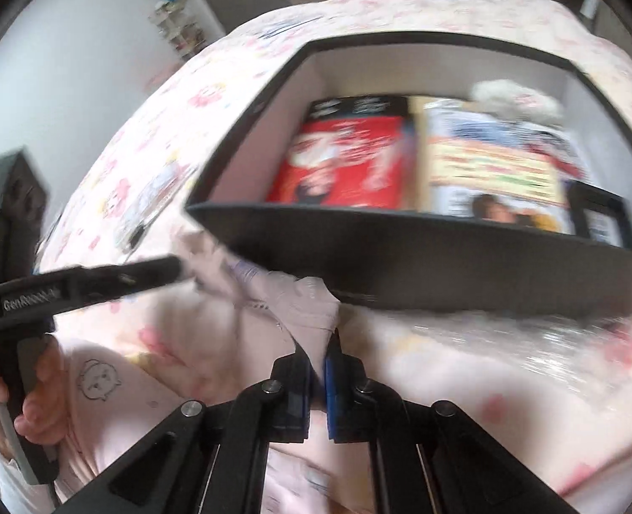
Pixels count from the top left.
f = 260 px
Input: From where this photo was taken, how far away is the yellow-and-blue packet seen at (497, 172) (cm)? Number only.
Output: 14.1
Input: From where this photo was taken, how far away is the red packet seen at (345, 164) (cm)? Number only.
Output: 17.5
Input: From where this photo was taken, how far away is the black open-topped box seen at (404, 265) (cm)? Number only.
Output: 11.1
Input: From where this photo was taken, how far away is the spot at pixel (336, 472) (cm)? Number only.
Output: 11.6
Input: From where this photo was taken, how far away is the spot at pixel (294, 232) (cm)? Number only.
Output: 11.2
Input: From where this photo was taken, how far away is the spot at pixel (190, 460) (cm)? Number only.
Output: 4.3
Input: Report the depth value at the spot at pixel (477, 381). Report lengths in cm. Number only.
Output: 11.5
